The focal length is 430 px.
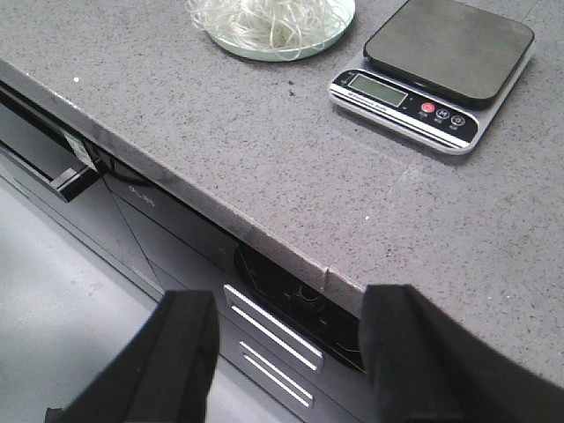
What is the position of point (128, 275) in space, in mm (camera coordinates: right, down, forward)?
(-382, 188, 1103)

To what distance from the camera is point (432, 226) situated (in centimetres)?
35.4

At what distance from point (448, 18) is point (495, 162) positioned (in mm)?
173

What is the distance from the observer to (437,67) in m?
0.417

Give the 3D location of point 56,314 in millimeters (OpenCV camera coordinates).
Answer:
(-624, 317, 1229)

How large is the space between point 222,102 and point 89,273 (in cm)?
104.3

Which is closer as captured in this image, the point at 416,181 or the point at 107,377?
the point at 107,377

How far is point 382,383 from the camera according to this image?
0.091 meters

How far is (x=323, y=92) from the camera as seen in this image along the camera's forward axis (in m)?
0.452

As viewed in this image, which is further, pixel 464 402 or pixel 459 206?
pixel 459 206

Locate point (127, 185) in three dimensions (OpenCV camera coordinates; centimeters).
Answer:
(-18.8, -2.0, 54.0)

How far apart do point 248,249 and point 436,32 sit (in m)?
0.294

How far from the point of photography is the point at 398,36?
44.6 centimetres

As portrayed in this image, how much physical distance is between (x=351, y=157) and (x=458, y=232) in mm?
112

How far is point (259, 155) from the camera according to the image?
400 millimetres

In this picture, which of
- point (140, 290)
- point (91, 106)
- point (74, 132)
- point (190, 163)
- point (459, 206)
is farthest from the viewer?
point (140, 290)

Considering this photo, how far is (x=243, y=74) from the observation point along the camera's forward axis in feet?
1.541

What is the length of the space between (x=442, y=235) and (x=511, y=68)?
189 mm

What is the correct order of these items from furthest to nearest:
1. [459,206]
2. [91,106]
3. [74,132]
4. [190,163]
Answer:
[74,132] → [91,106] → [190,163] → [459,206]

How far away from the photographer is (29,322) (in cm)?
121.9

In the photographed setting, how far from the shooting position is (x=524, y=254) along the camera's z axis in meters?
0.338

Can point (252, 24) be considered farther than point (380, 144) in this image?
Yes
